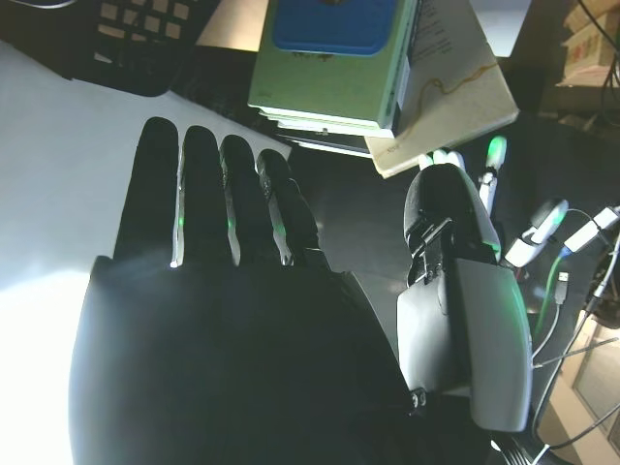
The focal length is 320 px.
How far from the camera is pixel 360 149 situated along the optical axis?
1.600 feet

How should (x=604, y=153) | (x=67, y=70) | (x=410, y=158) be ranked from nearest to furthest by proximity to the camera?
(x=67, y=70) → (x=410, y=158) → (x=604, y=153)

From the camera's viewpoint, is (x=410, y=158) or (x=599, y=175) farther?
(x=599, y=175)

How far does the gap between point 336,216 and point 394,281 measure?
0.263 m

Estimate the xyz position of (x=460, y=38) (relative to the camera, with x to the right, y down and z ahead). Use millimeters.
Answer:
(175, -270, 392)

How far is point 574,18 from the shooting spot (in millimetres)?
876

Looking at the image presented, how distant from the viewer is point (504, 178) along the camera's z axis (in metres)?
0.950

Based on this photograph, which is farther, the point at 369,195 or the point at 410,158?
the point at 369,195

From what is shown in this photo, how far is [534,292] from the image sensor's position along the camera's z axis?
0.943 meters

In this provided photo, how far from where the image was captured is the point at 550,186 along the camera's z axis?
3.098ft

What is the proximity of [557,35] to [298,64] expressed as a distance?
3.539 ft

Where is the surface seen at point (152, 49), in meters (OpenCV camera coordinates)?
(-0.170, -0.208, 0.319)

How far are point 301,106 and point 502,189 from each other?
797 mm

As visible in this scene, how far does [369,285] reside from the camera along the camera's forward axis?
38.24 inches

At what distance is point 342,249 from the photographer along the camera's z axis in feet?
3.232

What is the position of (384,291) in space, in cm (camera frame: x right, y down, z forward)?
(19.1, 10.7, 96.7)

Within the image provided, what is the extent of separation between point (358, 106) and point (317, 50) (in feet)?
0.281

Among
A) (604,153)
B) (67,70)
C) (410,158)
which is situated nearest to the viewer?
(67,70)

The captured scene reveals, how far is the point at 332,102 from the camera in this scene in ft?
1.238

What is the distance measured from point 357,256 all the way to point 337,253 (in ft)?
0.204

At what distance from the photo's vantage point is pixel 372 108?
363 mm

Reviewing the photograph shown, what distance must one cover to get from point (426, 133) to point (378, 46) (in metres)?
0.122
